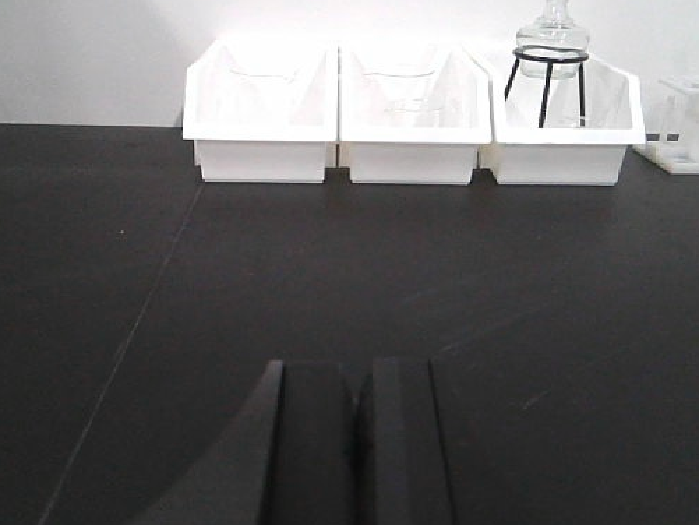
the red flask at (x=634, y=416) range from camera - Not found
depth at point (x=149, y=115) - 889 mm
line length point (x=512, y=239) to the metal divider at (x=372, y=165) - Not visible
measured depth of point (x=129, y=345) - 442 mm
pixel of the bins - (x=408, y=152)
